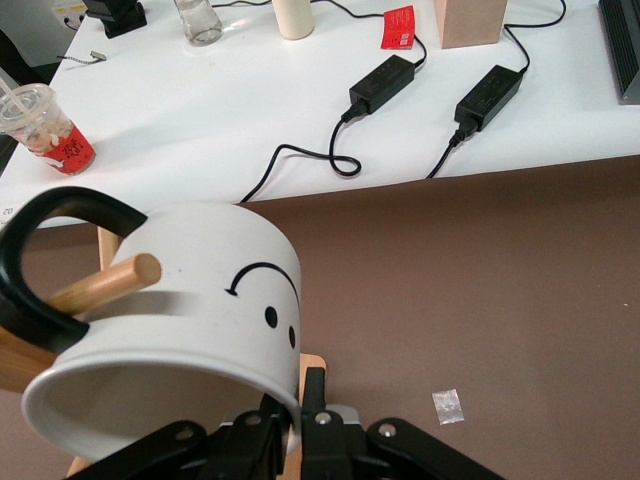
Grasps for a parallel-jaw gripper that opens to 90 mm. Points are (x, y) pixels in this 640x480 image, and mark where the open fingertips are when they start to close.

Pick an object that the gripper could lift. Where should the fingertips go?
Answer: [[463, 89], [516, 110]]

